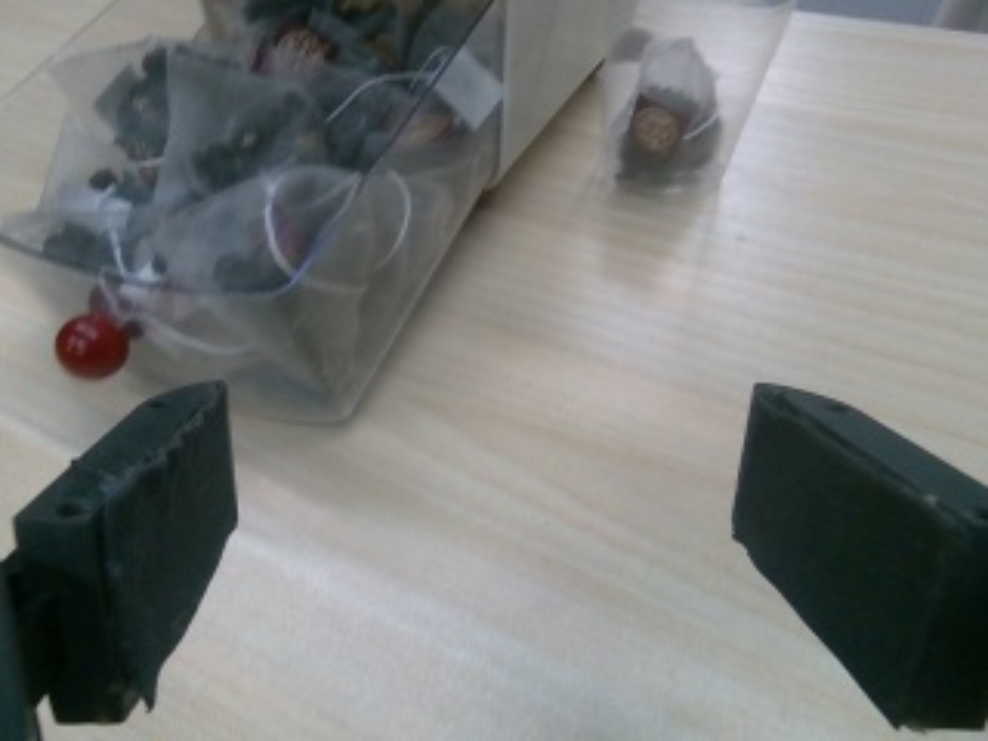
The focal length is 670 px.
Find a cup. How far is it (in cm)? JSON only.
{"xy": [690, 57], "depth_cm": 21.3}
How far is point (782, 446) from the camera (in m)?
0.084
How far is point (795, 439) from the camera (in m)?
0.082
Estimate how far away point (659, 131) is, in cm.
23.4
